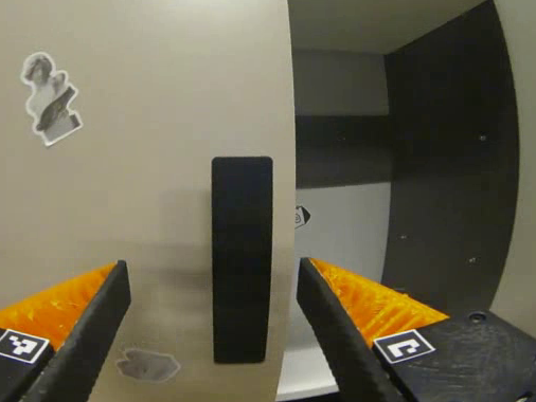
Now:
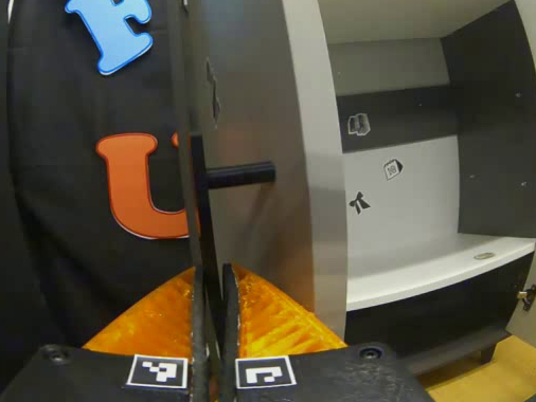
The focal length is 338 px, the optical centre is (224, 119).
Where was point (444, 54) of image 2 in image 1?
[386, 76]
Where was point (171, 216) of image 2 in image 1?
hidden
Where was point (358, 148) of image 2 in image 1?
hidden
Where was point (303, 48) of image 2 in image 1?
moved
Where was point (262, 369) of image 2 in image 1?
on the gripper
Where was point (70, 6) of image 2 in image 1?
out of view
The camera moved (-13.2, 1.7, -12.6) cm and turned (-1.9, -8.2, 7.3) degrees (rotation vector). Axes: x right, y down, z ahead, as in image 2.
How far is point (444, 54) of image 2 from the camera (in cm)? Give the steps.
In image 1: (386, 76)
Lens distortion: too large to triangulate
Depth by eye ≈ 58.6 cm
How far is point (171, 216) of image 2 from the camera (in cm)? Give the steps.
In image 1: hidden, so can't triangulate
Depth by eye ≈ 70.0 cm
